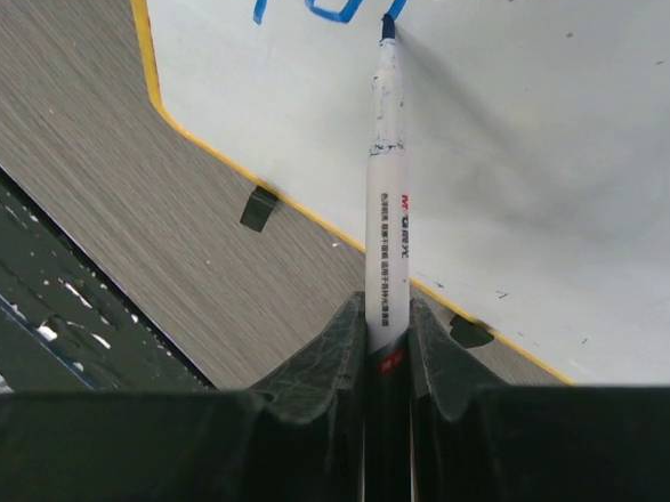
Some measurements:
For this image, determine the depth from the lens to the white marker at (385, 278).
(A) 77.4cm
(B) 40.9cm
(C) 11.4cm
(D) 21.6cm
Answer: (C) 11.4cm
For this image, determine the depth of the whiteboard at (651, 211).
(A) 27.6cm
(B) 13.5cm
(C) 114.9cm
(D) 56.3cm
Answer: (B) 13.5cm
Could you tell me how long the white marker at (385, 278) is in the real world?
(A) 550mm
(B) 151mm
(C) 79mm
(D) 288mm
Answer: (C) 79mm
